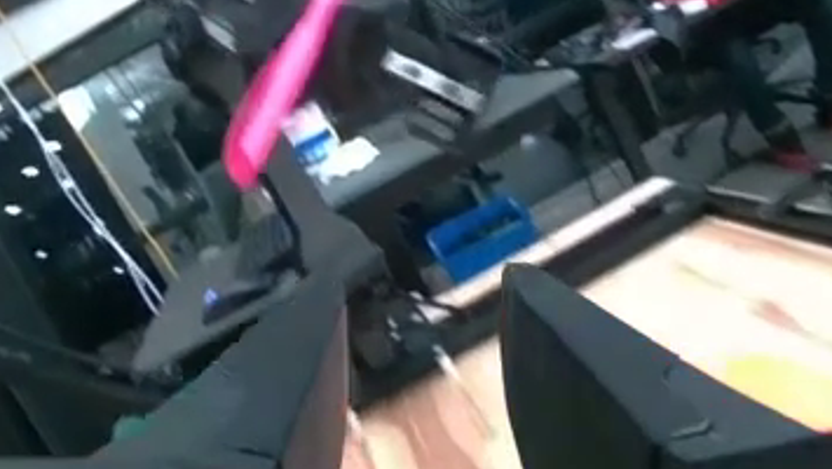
In the wrist camera view, aligning the jaws with the pink highlighter located at (x=312, y=10) takes a move of 2.6 centimeters to the left and 0.3 centimeters up.
The gripper's remaining advance to be level with the pink highlighter located at (x=312, y=10) is 22.9 centimeters.
